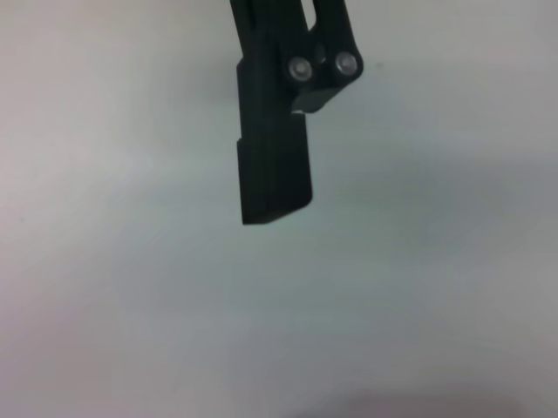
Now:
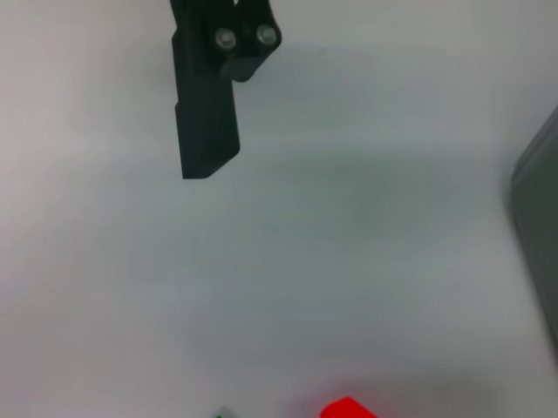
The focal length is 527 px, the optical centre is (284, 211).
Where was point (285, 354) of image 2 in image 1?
[336, 398]
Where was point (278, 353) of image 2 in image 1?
[329, 397]
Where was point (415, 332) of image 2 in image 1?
[480, 378]
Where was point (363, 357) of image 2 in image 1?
[422, 404]
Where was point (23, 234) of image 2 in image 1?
[64, 257]
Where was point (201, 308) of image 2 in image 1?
[247, 343]
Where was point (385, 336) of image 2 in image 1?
[447, 382]
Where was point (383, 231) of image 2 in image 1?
[443, 263]
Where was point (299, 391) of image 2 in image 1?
out of view
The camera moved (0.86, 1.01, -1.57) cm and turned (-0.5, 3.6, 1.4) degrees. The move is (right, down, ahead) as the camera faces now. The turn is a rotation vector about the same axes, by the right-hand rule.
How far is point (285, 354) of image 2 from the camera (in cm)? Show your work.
Same point in image 1: (336, 398)
Lens distortion: small
Without the rotation = (336, 398) rotated by (0.5, -3.6, -1.4) degrees = (307, 391)
Disparity in y = 391 − 354 = 37 px
Pixels from centre = 391 − 211 = 180 px
Depth = (focal length × move down − pixels from centre × move ahead) ÷ disparity = (527 × 1.01 − 180 × (-1.57)) ÷ 37 = (532.27 − (-282.6)) ÷ 37 = 814.87 ÷ 37 = 22.0 cm
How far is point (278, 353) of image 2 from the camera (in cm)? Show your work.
Same point in image 1: (329, 397)
Lens distortion: small
Without the rotation = (329, 397) rotated by (0.5, -3.6, -1.4) degrees = (300, 390)
Disparity in y = 390 − 353 = 37 px
Pixels from centre = 390 − 211 = 179 px
Depth = (focal length × move down − pixels from centre × move ahead) ÷ disparity = (527 × 1.01 − 179 × (-1.57)) ÷ 37 = (532.27 − (-281.03)) ÷ 37 = 813.3 ÷ 37 = 22.0 cm
